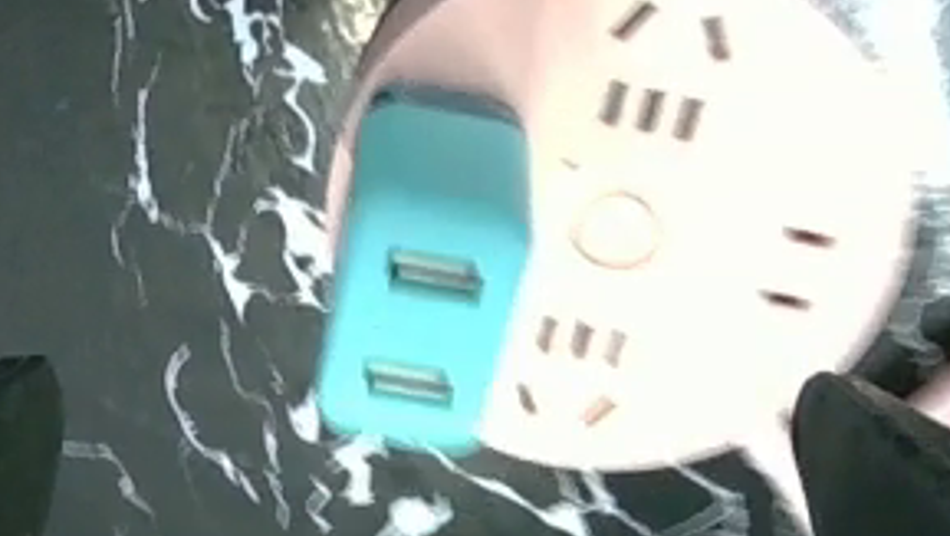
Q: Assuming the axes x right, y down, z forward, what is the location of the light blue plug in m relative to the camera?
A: -0.002, 0.005, 0.176
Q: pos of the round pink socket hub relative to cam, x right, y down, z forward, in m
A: 0.047, -0.009, 0.217
